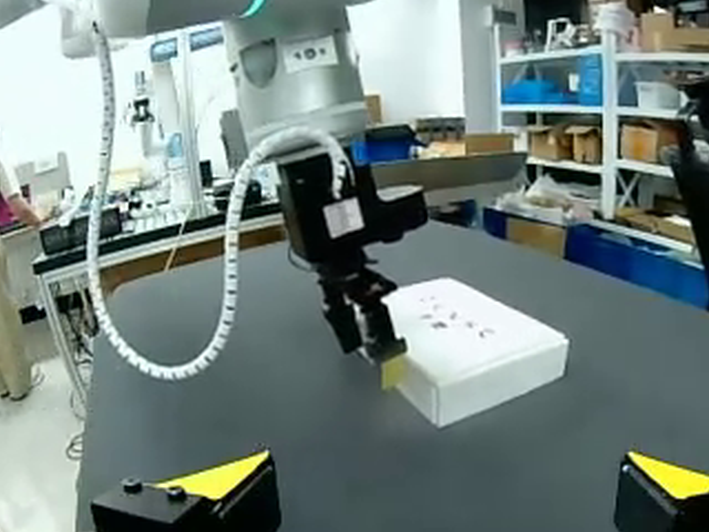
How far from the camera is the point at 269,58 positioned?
0.303m

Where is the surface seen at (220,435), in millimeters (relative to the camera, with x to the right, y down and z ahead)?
(-118, 137, 364)

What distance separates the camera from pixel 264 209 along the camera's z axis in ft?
5.253

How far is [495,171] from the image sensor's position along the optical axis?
2477 millimetres

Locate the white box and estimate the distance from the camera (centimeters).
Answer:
(479, 346), 38.4 centimeters

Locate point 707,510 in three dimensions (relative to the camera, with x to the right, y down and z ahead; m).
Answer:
(0.062, 0.044, 0.057)

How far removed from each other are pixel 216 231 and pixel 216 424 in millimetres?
1236

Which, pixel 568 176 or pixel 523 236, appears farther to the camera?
pixel 568 176

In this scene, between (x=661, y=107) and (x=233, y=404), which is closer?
(x=233, y=404)

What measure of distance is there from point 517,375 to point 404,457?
121mm

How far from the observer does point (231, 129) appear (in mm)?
3122

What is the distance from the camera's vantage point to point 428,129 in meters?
3.574

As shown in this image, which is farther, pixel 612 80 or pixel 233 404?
pixel 612 80

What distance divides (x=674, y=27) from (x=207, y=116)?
311.5cm

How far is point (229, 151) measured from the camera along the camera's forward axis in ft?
10.082

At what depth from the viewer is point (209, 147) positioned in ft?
10.551

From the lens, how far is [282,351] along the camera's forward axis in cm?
50.2

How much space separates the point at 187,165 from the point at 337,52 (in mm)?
1325
